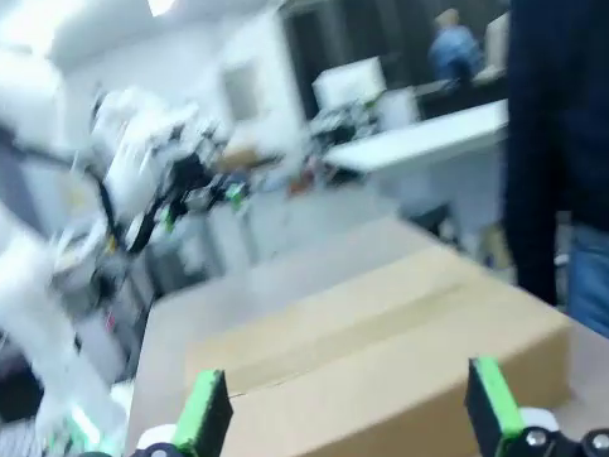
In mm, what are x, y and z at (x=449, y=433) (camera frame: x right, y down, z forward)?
(120, 171, 341)

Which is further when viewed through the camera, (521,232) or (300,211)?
(300,211)

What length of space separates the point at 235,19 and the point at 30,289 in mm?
5098

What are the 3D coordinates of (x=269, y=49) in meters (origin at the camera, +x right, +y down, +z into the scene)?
(-0.438, -2.140, 5.192)

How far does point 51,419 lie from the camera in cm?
69.9

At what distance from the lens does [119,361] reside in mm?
2175

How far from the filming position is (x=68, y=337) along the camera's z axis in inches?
28.00

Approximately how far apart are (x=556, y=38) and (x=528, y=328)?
321 millimetres

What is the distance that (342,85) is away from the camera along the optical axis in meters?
4.505

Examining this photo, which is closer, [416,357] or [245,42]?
[416,357]

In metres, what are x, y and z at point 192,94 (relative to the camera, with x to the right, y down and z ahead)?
(-1.356, -1.612, 5.224)

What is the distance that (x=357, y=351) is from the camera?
0.414m

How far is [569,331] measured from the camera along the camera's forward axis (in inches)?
13.68

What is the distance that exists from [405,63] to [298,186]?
83.81 inches

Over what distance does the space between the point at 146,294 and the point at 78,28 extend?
2892 mm

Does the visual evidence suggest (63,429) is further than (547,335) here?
Yes

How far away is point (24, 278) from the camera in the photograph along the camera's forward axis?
616 millimetres

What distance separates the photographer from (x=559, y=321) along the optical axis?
13.72 inches

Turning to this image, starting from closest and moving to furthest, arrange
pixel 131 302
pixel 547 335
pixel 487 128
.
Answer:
pixel 547 335
pixel 487 128
pixel 131 302

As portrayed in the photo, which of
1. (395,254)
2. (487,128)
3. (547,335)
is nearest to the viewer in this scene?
(547,335)

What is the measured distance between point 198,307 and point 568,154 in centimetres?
71.4

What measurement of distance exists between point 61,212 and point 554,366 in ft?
12.942

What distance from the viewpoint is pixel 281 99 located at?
17.740ft
